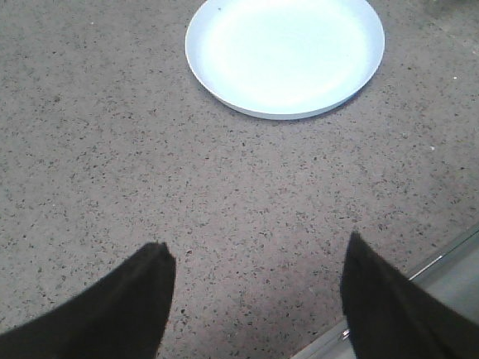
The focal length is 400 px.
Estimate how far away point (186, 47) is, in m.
0.374
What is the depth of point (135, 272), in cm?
9.6
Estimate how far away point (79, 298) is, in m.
0.084
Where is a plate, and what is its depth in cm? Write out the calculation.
Location: (278, 59)
Endpoints: (188, 59), (380, 59)
Size in pixels = 380 - 188 = 192 px
Physical size ≈ 17.3 cm
Distance from the camera = focal length × physical size / size in pixels = 400 × 17.3 / 192 = 36.0 cm
